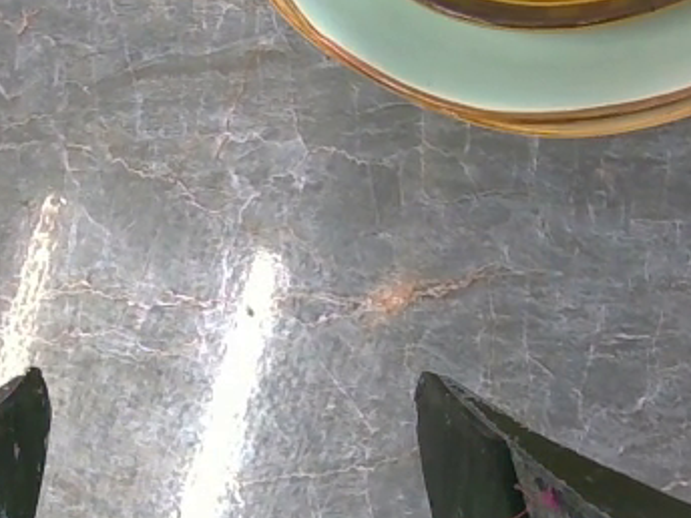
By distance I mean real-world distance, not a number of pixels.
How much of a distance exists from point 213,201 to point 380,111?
0.068 meters

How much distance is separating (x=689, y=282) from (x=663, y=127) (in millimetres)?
46

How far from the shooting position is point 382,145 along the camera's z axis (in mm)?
268

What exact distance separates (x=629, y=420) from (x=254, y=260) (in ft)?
0.430

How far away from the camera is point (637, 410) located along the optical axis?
241 mm

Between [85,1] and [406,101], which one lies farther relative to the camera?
[85,1]

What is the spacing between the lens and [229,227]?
0.284m

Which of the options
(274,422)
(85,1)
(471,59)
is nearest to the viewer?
(471,59)

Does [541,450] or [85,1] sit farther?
[85,1]

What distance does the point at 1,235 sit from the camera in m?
0.316

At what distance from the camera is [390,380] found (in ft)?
0.865

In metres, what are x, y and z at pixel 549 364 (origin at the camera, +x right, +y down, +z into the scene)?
(0.062, 0.032, 0.249)

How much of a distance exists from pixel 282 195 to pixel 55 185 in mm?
100

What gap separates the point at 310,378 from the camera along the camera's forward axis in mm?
272

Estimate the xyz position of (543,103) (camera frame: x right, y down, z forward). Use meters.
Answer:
(0.052, -0.041, 0.219)

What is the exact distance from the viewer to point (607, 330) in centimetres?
24.5

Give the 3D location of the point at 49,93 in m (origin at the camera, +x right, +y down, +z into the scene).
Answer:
(-0.121, -0.068, 0.312)

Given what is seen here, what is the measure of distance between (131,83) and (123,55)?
0.040 ft

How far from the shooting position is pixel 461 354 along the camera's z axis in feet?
0.844

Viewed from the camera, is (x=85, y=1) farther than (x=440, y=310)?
Yes

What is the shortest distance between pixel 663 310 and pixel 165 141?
17.9 cm

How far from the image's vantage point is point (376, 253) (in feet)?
0.877

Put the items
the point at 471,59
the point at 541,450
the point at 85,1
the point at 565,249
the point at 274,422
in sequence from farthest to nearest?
the point at 85,1 > the point at 274,422 > the point at 565,249 > the point at 471,59 > the point at 541,450
